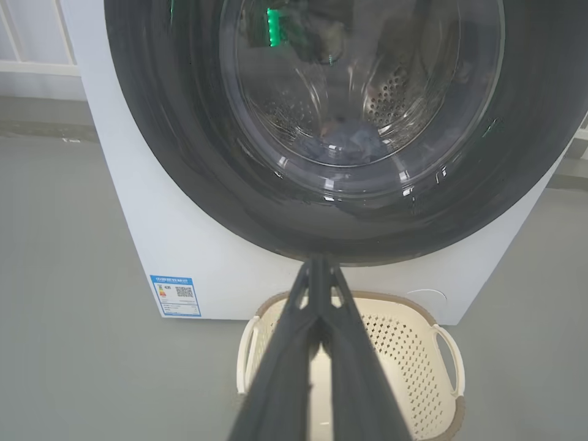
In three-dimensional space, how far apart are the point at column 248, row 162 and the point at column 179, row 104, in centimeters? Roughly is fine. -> 9 centimeters.
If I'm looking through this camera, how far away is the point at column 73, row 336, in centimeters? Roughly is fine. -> 54 centimeters.
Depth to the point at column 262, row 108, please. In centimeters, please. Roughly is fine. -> 35 centimeters.
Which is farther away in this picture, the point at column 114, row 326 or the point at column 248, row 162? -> The point at column 114, row 326.
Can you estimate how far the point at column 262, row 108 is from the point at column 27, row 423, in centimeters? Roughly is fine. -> 53 centimeters.
